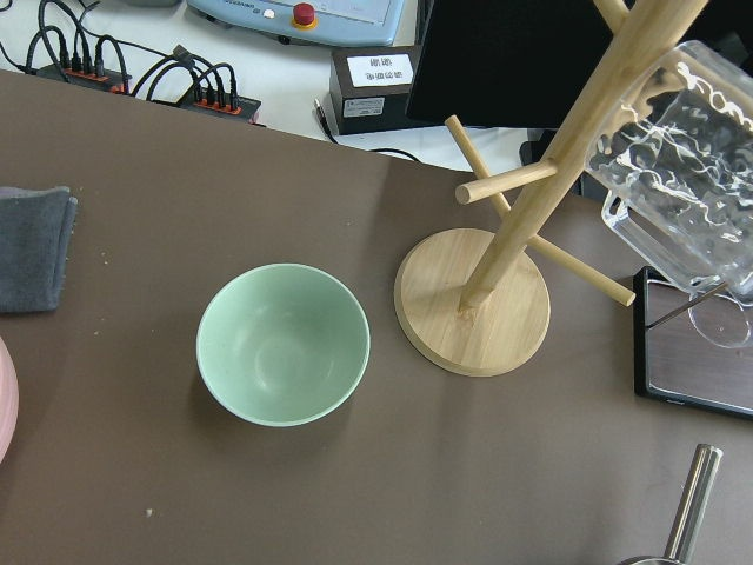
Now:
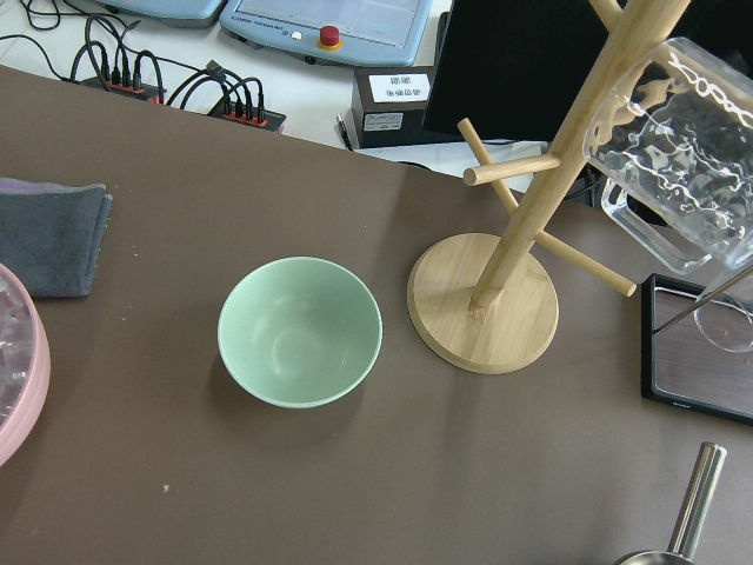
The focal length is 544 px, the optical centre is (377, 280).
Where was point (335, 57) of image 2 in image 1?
[311, 36]
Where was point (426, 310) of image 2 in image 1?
[414, 312]
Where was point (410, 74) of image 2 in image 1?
[390, 55]
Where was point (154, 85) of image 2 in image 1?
[118, 71]
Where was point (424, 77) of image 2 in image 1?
[405, 58]
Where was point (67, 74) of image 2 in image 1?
[23, 62]
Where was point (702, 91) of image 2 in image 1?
[719, 107]
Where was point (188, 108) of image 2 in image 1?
[156, 97]
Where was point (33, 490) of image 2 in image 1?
[8, 521]
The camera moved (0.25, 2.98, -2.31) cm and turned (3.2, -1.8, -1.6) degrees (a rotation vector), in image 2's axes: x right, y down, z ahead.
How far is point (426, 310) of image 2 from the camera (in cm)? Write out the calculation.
In image 1: (414, 312)
Lens distortion: small
Without the rotation = (414, 312) rotated by (-3.2, 1.8, 1.6) degrees = (430, 344)
Shift in y = 344 - 310 = 34 px
Pixels from centre = 344 - 280 = 64 px
Depth = (focal length * move down - pixels from centre * move ahead) / shift = (544 * 2.98 - 64 * (-2.31)) / 34 = (1621.12 - (-147.84)) / 34 = 1768.96 / 34 = 52.0 cm
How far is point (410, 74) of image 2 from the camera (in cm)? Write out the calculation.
In image 1: (390, 55)
Lens distortion: small
Without the rotation = (390, 55) rotated by (-3.2, 1.8, 1.6) degrees = (412, 90)
Shift in y = 90 - 74 = 16 px
Pixels from centre = 90 - 280 = -190 px
Depth = (focal length * move down - pixels from centre * move ahead) / shift = (544 * 2.98 - (-190) * (-2.31)) / 16 = (1621.12 - 438.9) / 16 = 1182.22 / 16 = 73.9 cm
